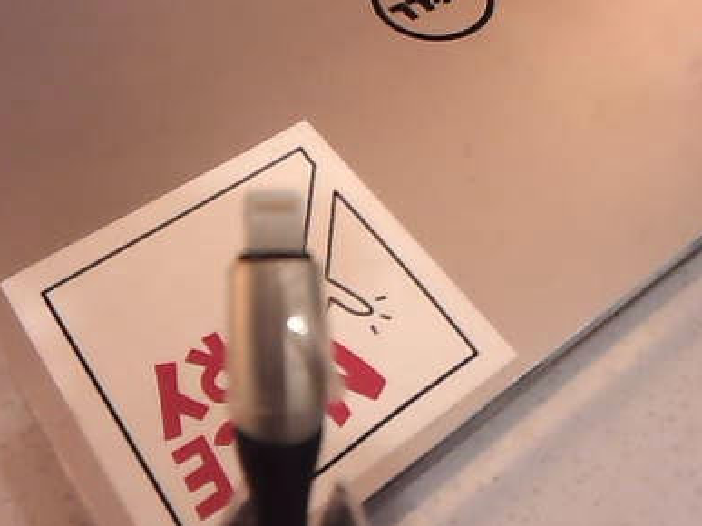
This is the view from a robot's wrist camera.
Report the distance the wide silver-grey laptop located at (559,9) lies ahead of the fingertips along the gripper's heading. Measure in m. Approximately 0.198 meters.
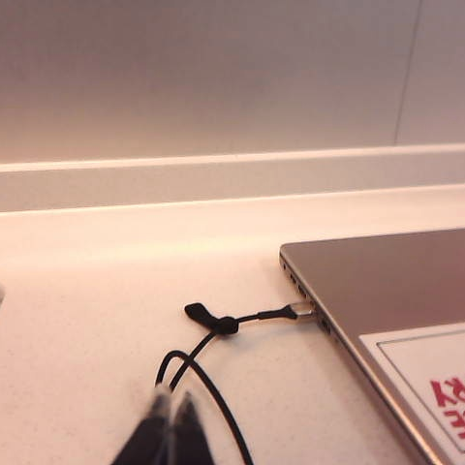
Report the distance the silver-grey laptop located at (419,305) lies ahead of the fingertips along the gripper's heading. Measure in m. Approximately 0.174 meters.
